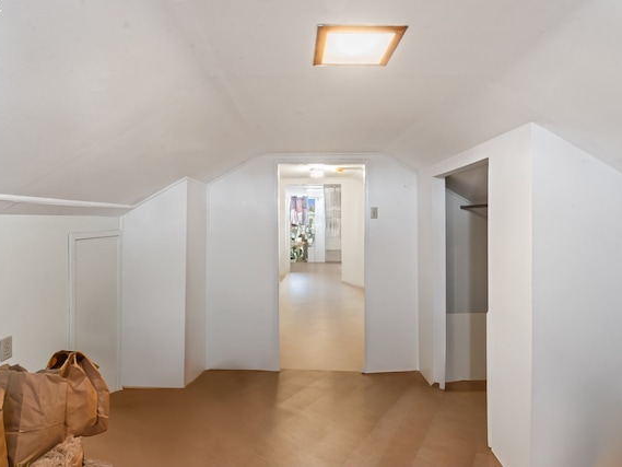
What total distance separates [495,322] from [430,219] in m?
1.31

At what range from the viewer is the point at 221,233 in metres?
3.75

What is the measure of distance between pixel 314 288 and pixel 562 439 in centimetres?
605

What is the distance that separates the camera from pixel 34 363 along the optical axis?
214 centimetres

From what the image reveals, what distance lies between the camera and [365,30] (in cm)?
133

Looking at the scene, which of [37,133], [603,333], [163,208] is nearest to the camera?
[37,133]

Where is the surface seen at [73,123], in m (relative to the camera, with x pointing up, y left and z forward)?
(0.44, 0.94, 1.45)

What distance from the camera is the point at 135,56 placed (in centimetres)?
127

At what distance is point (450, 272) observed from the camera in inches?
140

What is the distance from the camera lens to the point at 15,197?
173cm

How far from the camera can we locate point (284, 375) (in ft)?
11.7

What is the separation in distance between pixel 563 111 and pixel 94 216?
3.00m

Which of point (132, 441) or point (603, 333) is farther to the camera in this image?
point (132, 441)

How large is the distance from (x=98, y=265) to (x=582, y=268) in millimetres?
3165

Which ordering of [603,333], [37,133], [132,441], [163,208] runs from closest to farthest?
1. [37,133]
2. [603,333]
3. [132,441]
4. [163,208]

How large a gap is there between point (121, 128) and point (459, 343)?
10.8 ft

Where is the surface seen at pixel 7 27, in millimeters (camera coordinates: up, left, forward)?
(519, 768, 920)

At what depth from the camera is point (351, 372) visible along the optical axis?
3645mm

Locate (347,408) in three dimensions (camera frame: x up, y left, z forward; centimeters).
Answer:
(-136, -28, 291)

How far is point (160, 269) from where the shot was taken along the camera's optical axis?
322 centimetres

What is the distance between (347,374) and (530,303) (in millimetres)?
2089

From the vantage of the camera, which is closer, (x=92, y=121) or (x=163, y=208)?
(x=92, y=121)

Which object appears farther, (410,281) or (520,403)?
(410,281)
